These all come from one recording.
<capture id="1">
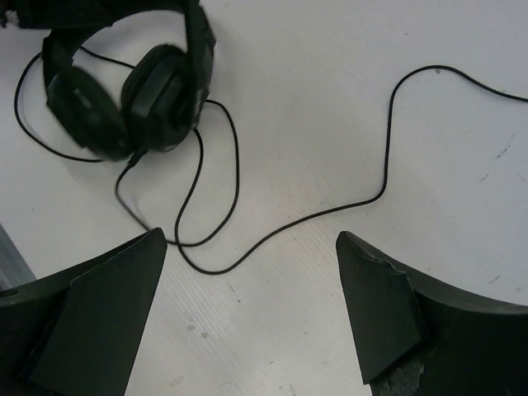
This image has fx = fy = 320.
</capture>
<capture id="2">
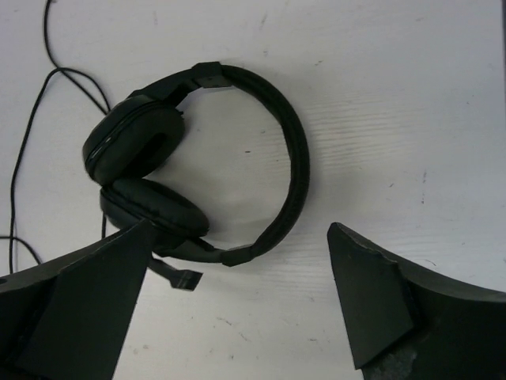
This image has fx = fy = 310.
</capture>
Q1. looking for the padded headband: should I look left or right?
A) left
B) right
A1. A

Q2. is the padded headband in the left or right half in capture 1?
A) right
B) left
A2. B

